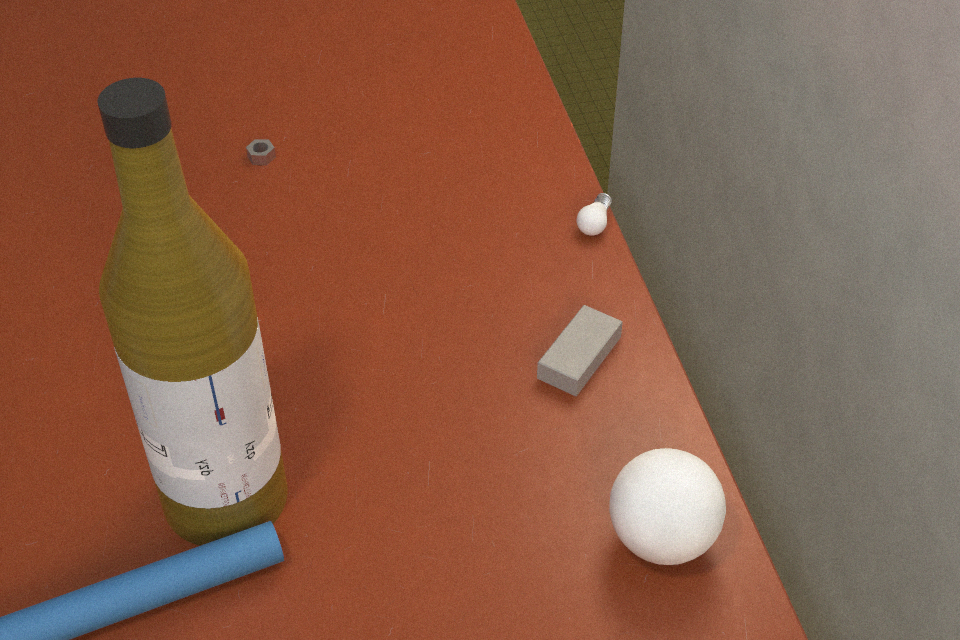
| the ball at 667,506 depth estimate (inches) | 29 |
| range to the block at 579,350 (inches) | 34 |
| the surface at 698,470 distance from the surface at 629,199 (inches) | 37 |
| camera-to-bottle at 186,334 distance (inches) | 26 |
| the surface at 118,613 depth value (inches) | 29 |
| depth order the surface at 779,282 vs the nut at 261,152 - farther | surface at 779,282 |
